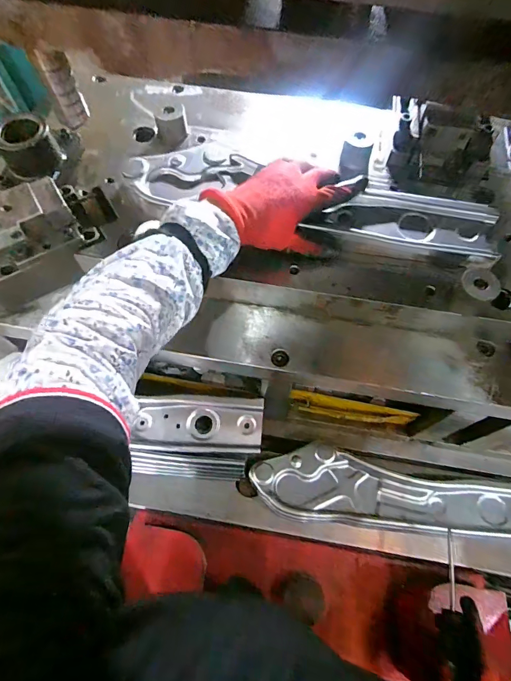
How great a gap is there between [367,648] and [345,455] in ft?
0.938

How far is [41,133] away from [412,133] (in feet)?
1.621

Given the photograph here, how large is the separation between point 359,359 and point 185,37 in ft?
1.465

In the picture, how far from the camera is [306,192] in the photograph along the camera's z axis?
0.415 m

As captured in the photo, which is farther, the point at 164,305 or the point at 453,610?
the point at 453,610

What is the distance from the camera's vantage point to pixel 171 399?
1.794ft

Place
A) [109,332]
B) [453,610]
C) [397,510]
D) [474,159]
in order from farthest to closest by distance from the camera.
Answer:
1. [397,510]
2. [474,159]
3. [453,610]
4. [109,332]

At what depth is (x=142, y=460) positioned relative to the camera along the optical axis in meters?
0.597

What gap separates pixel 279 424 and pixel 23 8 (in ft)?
1.874

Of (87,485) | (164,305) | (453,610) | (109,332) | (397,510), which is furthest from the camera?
(397,510)

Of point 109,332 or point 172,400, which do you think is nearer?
point 109,332

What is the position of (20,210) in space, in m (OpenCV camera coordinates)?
(-0.262, -0.145, 0.446)

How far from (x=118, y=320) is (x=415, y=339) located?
0.374m

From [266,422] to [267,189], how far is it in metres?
0.394

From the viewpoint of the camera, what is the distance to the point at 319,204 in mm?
424

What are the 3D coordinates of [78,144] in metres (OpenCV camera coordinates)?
(-0.268, -0.297, 0.604)

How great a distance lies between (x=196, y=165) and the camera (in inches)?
19.33

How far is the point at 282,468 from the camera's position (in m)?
0.597

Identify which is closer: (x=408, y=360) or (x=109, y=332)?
(x=109, y=332)

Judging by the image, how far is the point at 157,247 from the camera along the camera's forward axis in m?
0.335

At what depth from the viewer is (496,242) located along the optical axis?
0.459 m

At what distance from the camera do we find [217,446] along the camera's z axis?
54.2cm

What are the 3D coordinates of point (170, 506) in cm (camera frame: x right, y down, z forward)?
(-13.6, 26.4, 62.3)
